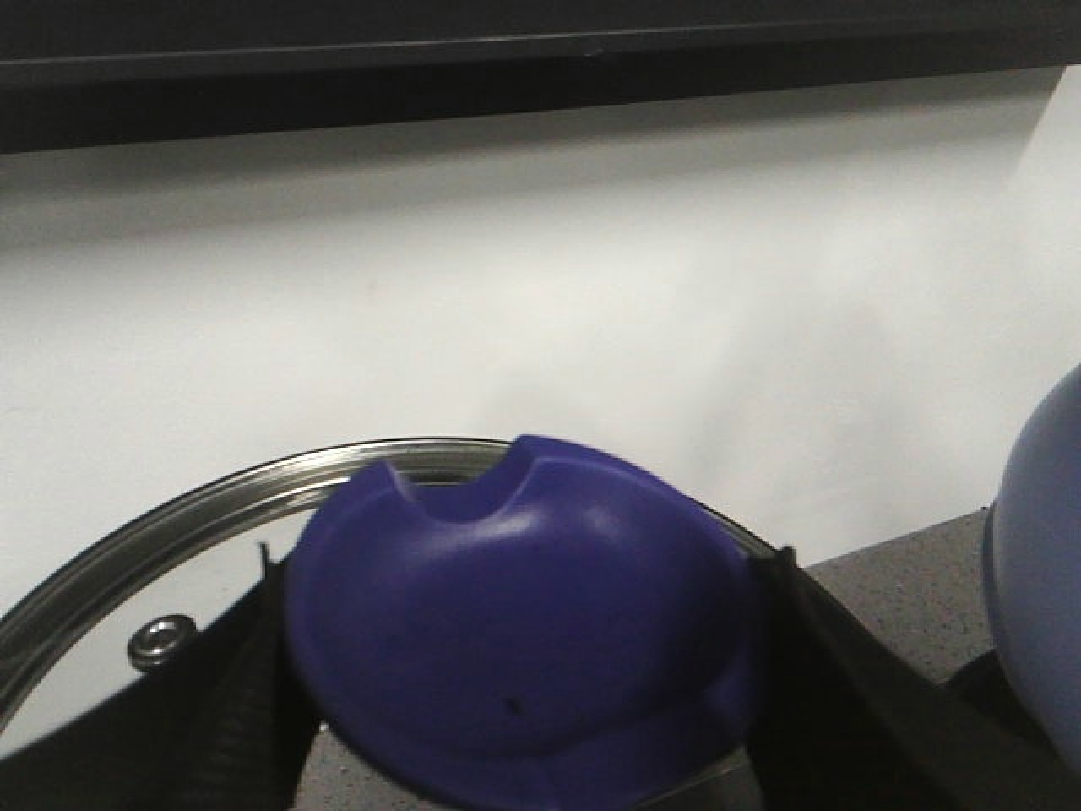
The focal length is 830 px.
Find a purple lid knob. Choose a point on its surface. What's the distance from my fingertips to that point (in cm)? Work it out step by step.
Where the fingertips would meet: pixel (538, 608), depth ≈ 11.6 cm
Purple lid knob: pixel (524, 637), depth ≈ 10.2 cm
Forward = object depth - fingertip depth = 10.2 - 11.6 = -1.4 cm
Right of the fingertips ≈ -0.2 cm
Down from the fingertips ≈ 0.0 cm
Distance = sqrt(forward^2 + right^2 + down^2) = sqrt((-1.4)^2 + (-0.2)^2 + 0.0^2) = 1.4 cm
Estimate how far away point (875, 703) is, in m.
0.087
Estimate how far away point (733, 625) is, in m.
0.106
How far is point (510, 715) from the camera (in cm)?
9.6
